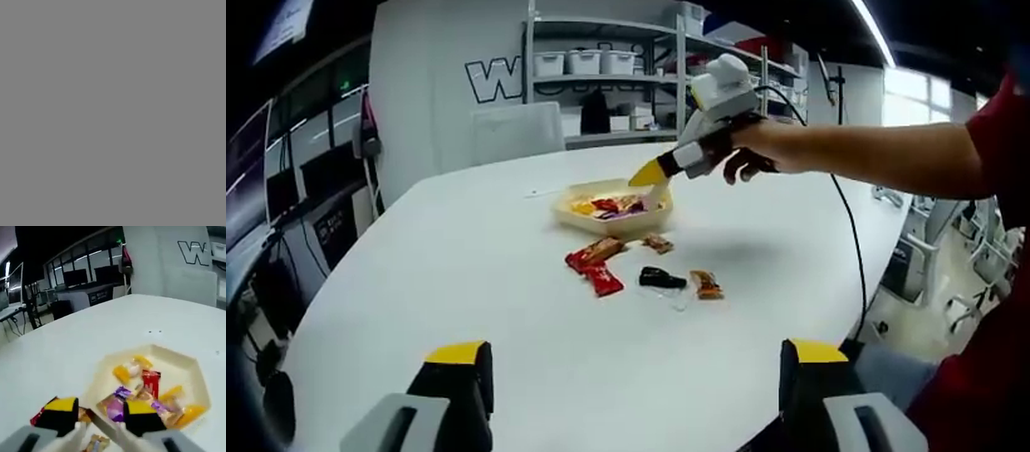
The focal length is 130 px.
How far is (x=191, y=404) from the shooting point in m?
0.160

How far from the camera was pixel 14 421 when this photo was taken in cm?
14.8

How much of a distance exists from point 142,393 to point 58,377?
19.0cm

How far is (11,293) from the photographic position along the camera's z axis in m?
0.600

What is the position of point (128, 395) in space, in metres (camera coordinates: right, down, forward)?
(0.026, 0.087, 0.186)

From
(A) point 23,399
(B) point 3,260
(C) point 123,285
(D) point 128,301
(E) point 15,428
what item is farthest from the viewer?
(C) point 123,285

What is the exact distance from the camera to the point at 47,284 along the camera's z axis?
14.648ft

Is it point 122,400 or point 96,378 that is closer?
point 122,400

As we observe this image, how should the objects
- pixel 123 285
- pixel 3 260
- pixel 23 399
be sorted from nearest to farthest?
1. pixel 23 399
2. pixel 3 260
3. pixel 123 285

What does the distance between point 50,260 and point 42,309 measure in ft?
7.730

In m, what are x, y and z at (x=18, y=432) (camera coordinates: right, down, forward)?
(-0.047, 0.049, 0.038)

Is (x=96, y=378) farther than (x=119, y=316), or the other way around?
(x=119, y=316)

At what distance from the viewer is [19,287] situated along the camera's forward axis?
0.509 meters

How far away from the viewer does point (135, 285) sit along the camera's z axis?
2399 mm

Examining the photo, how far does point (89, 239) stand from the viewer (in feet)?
9.688

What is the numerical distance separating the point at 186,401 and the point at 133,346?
0.684 ft

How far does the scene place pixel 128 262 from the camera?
7.007 feet

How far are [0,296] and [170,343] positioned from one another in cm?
604.1

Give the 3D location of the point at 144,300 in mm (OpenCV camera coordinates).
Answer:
(222, -267, 836)

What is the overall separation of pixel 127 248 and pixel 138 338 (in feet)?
8.153

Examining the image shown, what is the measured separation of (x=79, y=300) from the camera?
85.27 inches

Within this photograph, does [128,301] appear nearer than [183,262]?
Yes

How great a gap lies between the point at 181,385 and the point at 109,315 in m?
0.466
